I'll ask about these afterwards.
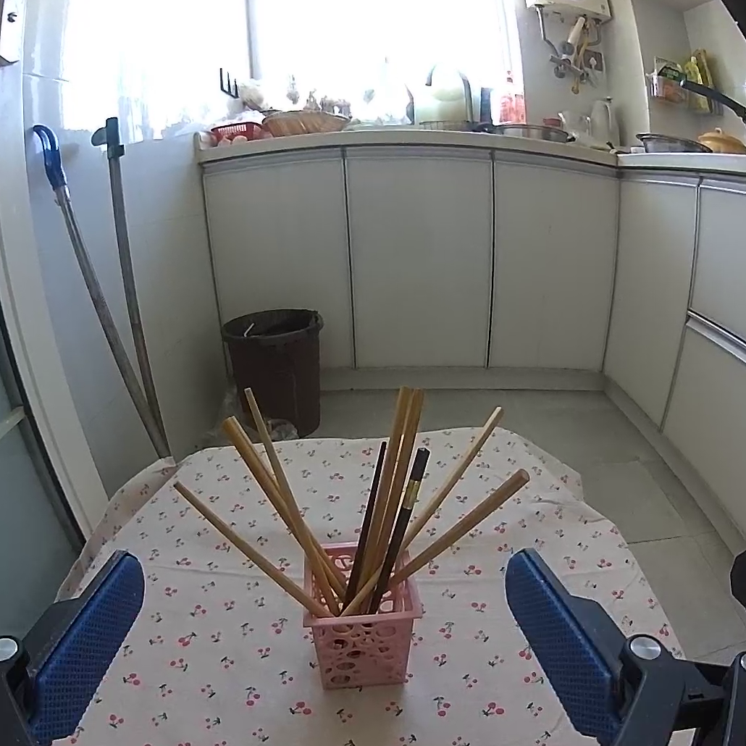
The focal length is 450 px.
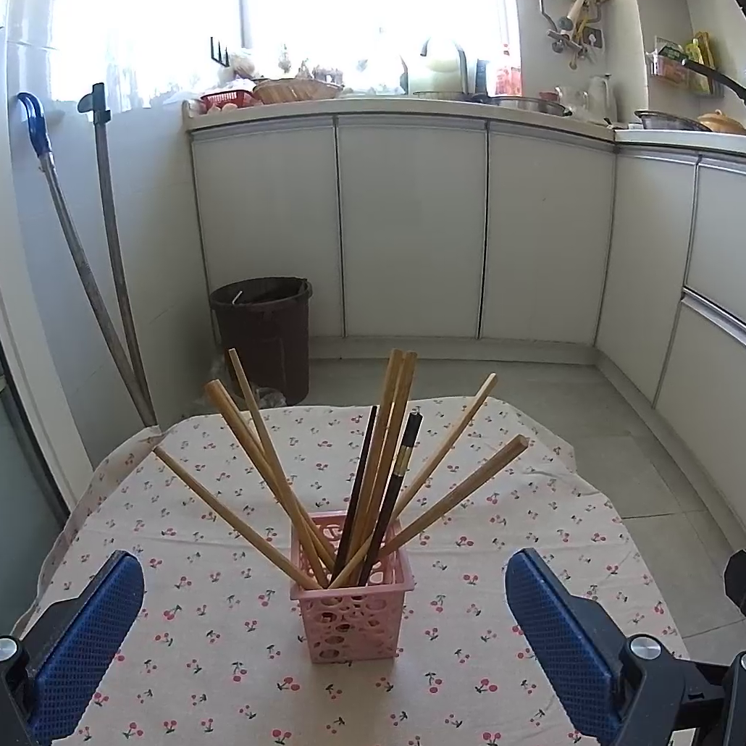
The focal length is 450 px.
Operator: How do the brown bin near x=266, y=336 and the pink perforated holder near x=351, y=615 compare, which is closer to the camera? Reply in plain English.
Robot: From the camera's viewpoint, the closer of the brown bin near x=266, y=336 and the pink perforated holder near x=351, y=615 is the pink perforated holder.
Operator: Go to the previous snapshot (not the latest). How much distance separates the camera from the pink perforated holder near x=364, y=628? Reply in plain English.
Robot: The range from the camera to the pink perforated holder near x=364, y=628 is 0.273 meters.
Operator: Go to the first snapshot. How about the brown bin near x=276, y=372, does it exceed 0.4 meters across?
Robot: Nope
